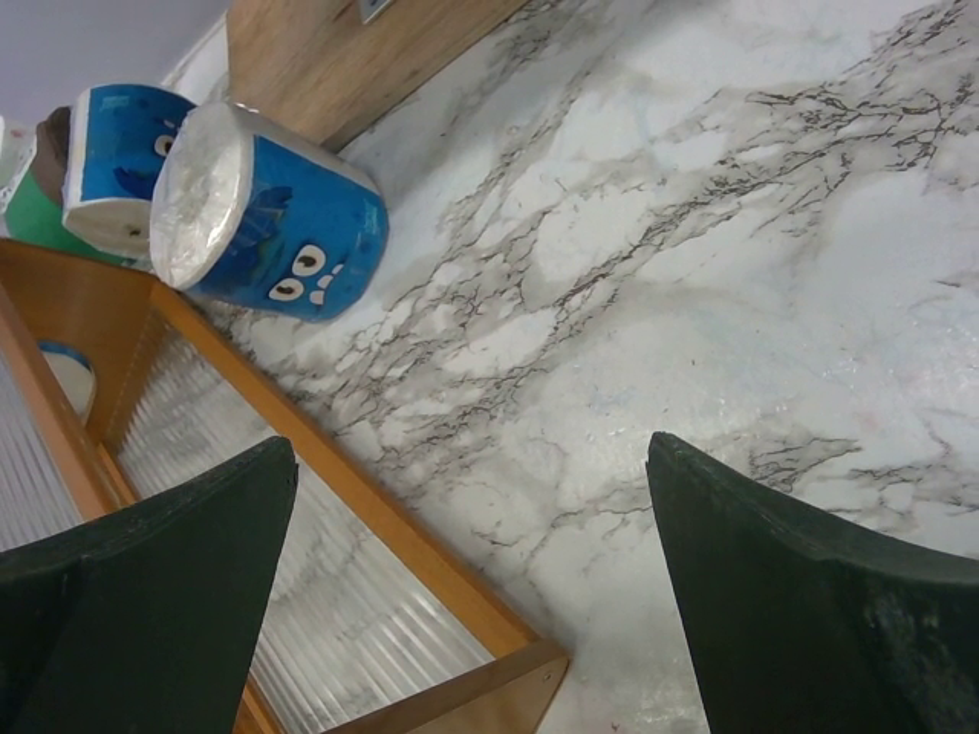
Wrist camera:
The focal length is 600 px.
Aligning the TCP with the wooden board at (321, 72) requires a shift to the left.
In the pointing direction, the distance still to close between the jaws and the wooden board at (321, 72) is 37.2 centimetres.
